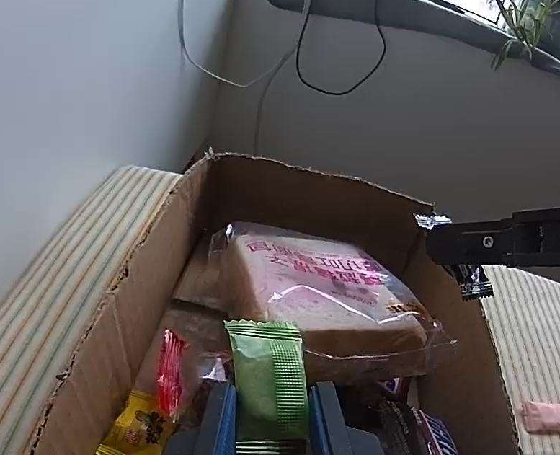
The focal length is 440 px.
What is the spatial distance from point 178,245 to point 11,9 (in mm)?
165

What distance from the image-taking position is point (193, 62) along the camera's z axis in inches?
20.81

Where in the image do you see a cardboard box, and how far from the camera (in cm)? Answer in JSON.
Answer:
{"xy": [130, 292], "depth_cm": 18.7}

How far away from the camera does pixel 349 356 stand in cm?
17.9

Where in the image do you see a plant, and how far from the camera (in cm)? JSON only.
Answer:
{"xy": [548, 3], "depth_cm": 56.6}

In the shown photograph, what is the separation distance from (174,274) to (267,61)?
0.521 meters

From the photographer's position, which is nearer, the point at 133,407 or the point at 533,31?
the point at 133,407

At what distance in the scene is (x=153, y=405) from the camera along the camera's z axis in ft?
0.600

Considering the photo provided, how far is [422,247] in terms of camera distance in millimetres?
298

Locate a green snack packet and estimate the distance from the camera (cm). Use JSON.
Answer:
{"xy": [270, 386], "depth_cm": 11.8}

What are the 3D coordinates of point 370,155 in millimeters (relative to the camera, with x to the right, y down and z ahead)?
(153, -124, 739)

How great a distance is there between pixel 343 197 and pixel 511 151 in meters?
0.544

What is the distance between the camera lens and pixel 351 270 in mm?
227

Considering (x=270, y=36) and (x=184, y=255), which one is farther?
(x=270, y=36)

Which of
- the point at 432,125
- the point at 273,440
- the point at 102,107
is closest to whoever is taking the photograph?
the point at 273,440

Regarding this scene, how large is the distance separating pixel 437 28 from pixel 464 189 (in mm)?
285

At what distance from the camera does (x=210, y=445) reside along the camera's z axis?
0.085 m

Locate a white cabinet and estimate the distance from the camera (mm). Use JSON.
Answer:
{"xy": [29, 54], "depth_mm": 206}

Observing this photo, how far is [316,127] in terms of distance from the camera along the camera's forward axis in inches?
28.59

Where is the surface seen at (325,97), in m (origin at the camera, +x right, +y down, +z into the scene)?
(0.073, -0.212, 0.700)

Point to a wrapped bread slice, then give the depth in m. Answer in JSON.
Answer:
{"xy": [324, 299], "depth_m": 0.199}

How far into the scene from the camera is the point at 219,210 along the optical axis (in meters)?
0.309

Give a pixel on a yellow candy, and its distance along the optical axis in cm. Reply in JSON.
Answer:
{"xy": [133, 429], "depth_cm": 16.4}
